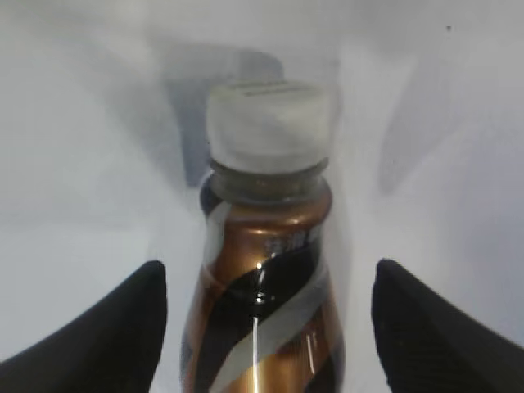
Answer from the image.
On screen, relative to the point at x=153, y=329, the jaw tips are higher.
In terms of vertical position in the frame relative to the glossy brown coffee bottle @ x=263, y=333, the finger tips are further up.
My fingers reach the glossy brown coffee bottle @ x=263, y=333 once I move 0.002 m left, 0.005 m down and 0.012 m back.
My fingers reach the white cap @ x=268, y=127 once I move 0.001 m left, 0.052 m up and 0.010 m back.
